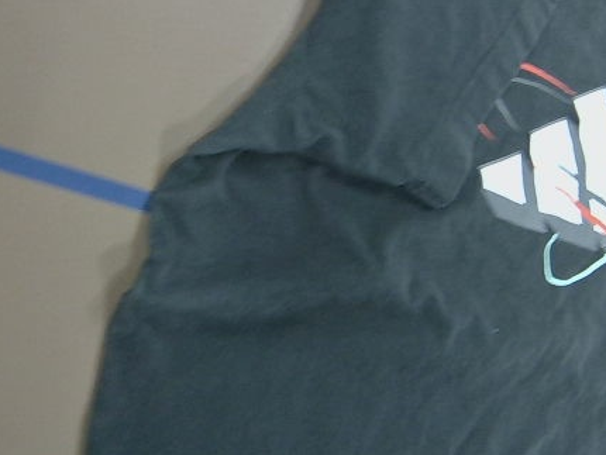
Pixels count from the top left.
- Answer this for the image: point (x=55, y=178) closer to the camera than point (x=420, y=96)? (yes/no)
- Yes
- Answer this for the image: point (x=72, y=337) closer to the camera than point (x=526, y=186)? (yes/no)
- Yes
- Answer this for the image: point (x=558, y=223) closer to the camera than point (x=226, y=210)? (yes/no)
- No
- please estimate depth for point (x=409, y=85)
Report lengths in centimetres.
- 36.4 centimetres.
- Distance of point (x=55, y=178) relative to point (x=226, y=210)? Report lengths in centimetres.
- Straight line: 7.9 centimetres.
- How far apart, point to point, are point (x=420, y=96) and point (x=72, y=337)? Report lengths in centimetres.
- Best guess: 22.2 centimetres.
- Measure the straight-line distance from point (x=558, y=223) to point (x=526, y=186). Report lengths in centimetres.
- The distance is about 3.5 centimetres.
